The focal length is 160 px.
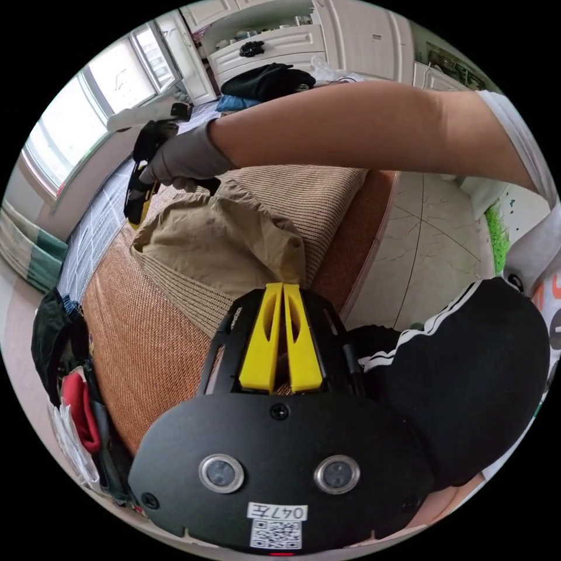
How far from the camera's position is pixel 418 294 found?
1.192 meters

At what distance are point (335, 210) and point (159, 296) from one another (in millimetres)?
592

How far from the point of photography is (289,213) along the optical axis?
414 mm

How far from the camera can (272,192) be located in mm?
460

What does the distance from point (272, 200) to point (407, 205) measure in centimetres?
194.6

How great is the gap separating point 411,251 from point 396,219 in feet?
1.319

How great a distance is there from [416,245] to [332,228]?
1580 millimetres

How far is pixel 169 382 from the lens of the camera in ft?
1.100

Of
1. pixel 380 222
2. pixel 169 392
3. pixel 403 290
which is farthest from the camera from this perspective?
pixel 403 290

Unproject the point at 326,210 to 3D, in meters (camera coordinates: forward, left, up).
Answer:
(0.409, -0.118, 0.203)

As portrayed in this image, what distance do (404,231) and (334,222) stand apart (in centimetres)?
157.8

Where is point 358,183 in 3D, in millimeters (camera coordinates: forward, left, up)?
(447, -250, 333)

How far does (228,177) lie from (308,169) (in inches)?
12.24

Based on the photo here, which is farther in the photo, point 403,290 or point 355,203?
point 403,290

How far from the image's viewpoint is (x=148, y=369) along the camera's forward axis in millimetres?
355

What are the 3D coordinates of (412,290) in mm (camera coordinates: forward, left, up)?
(1216, -1181, -50)

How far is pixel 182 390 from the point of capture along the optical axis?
33.0 cm

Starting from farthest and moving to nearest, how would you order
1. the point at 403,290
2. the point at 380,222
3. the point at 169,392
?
the point at 403,290
the point at 380,222
the point at 169,392

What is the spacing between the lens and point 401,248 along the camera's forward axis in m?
1.354

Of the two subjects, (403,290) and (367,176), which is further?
(403,290)

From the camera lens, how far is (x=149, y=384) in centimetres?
33.7

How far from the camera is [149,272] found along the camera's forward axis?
0.416m

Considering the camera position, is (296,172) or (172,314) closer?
(172,314)
